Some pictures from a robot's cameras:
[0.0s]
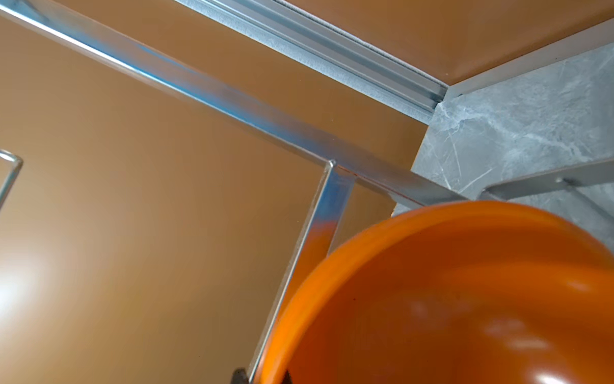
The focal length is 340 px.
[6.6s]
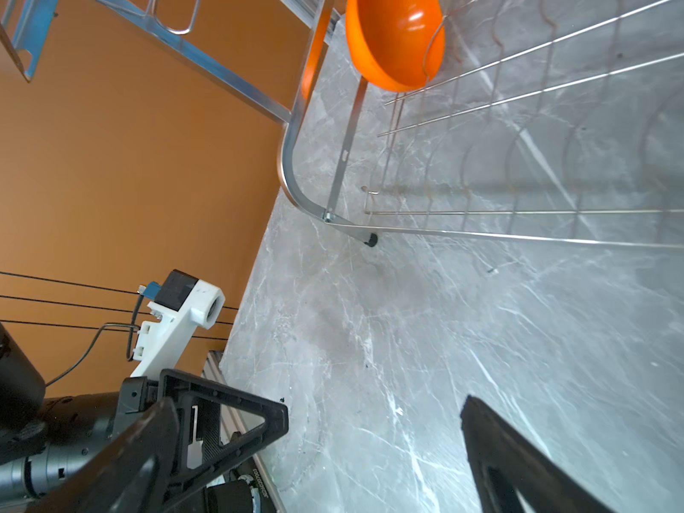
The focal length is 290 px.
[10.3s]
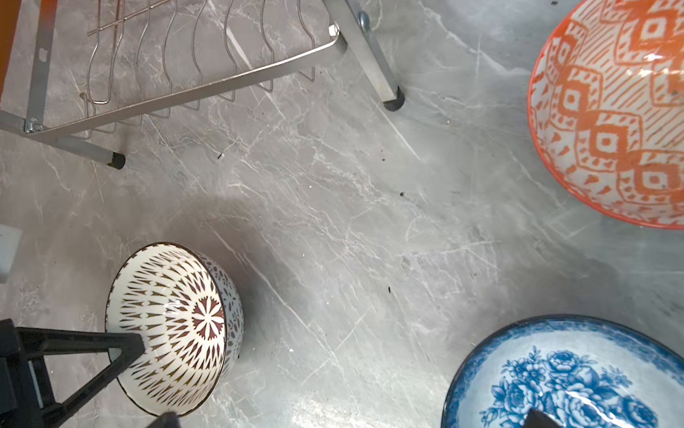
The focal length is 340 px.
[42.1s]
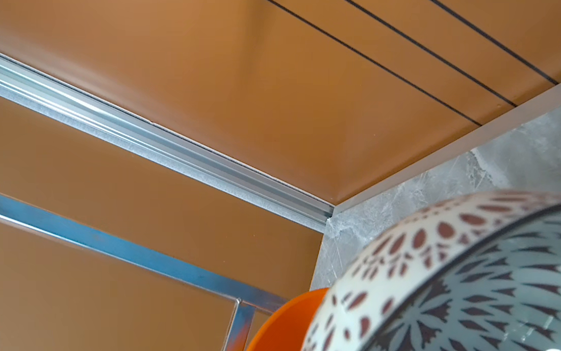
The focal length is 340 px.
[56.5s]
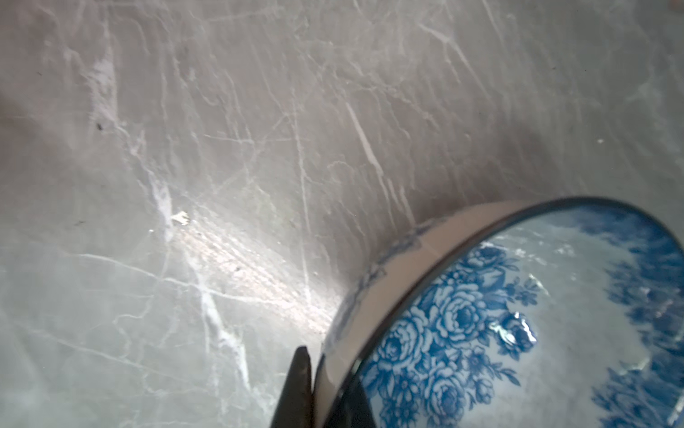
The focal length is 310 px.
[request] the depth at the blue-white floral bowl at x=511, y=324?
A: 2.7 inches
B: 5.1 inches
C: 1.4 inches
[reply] B
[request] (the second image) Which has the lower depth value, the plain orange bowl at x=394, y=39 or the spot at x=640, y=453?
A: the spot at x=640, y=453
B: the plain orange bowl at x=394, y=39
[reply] A
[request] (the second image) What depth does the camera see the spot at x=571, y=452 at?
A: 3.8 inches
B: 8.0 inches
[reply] B
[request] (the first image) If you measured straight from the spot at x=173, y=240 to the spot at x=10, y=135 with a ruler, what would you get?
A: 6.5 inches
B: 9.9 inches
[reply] B
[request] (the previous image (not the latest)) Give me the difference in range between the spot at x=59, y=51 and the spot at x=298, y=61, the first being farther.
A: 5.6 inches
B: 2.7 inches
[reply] A
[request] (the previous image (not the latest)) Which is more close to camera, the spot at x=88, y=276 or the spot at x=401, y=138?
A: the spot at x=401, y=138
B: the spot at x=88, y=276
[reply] A
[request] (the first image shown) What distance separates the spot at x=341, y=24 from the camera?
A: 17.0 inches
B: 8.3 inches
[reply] A
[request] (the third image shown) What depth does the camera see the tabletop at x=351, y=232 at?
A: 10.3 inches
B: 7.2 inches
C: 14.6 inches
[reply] A
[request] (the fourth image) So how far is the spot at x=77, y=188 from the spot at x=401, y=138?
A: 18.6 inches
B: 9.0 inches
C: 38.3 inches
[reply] A
